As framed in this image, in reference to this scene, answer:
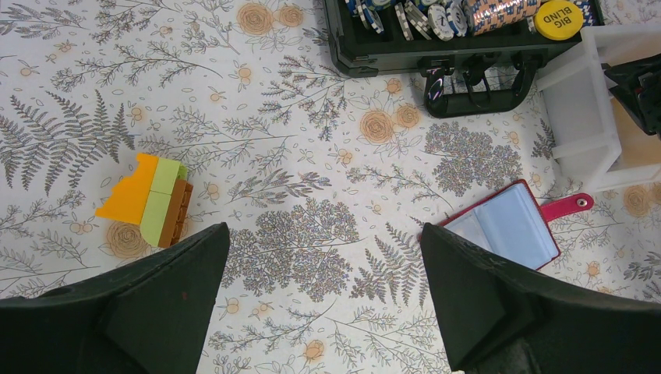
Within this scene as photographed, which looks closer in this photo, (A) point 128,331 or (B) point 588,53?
(A) point 128,331

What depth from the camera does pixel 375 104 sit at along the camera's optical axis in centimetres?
38.6

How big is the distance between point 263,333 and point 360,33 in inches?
12.50

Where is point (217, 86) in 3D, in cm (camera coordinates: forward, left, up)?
(35.5, 12.1, 11.1)

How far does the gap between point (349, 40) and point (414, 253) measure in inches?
9.21

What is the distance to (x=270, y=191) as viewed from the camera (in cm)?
35.1

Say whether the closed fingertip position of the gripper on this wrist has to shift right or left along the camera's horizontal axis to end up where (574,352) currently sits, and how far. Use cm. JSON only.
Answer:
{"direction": "right", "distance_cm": 4.5}

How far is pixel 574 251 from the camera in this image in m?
0.410

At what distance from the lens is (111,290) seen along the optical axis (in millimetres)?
74

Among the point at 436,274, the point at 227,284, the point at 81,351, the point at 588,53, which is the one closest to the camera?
the point at 81,351

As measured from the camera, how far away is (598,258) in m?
0.416

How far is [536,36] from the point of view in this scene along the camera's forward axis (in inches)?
14.85

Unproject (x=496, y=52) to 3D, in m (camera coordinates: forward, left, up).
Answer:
(0.364, -0.180, 0.151)

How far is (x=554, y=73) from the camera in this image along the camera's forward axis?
0.404 meters

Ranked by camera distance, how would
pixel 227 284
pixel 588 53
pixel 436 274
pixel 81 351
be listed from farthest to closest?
1. pixel 588 53
2. pixel 227 284
3. pixel 436 274
4. pixel 81 351

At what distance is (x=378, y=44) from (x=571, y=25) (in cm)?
23.1

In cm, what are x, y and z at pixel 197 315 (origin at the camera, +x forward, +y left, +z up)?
(11.3, 4.6, -4.2)

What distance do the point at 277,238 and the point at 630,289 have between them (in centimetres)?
44.6

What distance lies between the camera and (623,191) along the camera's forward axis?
437 millimetres

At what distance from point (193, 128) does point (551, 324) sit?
1.142 feet

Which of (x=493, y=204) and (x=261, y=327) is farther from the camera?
(x=493, y=204)

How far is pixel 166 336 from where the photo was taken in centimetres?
9.2

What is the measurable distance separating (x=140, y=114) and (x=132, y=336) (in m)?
0.319

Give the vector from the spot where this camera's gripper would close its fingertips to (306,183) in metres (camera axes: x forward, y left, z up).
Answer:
(0.209, 0.025, 0.026)

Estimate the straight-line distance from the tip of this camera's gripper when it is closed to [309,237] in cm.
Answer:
20.6

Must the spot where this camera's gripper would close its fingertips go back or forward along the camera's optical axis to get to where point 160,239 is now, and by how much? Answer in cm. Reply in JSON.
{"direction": "forward", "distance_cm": 14.7}

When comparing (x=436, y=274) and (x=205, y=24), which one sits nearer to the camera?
(x=436, y=274)
